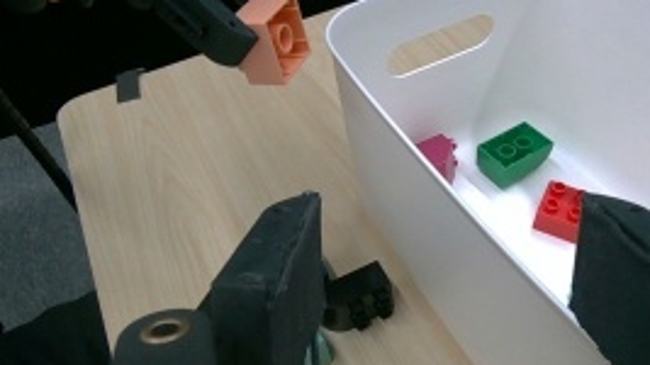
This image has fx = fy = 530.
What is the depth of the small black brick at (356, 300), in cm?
31.4
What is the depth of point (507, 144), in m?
0.388
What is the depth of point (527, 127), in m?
0.401
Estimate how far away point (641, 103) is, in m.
0.337
